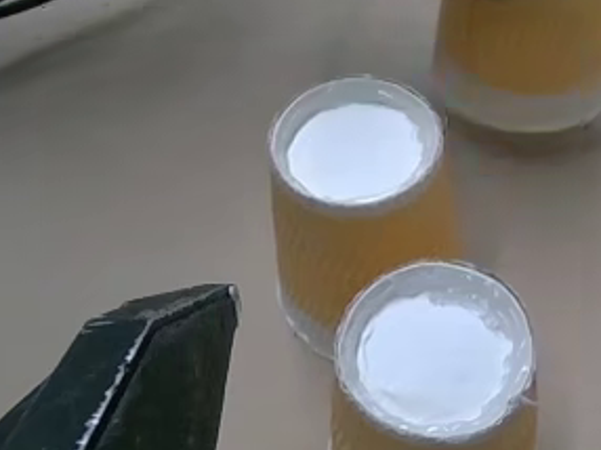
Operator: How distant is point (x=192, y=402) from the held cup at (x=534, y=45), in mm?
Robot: approximately 248 mm
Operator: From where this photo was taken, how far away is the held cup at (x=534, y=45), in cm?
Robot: approximately 29.9 cm
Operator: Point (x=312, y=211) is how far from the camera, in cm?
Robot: approximately 24.9 cm
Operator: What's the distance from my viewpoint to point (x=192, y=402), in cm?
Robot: approximately 8.6 cm
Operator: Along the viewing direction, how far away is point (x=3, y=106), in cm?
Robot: approximately 39.9 cm
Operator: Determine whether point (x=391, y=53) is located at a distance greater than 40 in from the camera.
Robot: no
